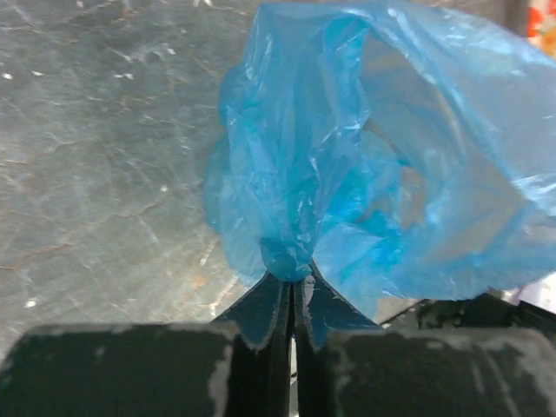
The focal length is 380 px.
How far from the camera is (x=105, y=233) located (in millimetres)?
249

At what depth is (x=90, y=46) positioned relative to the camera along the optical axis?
221 millimetres

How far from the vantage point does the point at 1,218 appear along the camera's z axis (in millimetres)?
218

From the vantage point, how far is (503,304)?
45.9 cm

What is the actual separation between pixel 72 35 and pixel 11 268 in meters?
0.139

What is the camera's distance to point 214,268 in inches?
11.71

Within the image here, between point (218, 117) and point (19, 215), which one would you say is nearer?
point (19, 215)

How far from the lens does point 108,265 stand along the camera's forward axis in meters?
0.255

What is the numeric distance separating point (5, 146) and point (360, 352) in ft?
0.796

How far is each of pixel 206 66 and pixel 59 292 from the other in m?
0.175

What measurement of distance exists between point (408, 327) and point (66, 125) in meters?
0.416

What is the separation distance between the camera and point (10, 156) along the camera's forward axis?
8.42 inches

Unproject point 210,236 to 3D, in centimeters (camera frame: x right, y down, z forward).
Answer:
(-5.1, 2.2, 29.0)

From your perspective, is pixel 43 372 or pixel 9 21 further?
pixel 9 21

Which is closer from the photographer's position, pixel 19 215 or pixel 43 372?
pixel 43 372

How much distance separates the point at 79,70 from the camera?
0.221 metres

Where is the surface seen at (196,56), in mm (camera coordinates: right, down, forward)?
(-54, -101, 253)
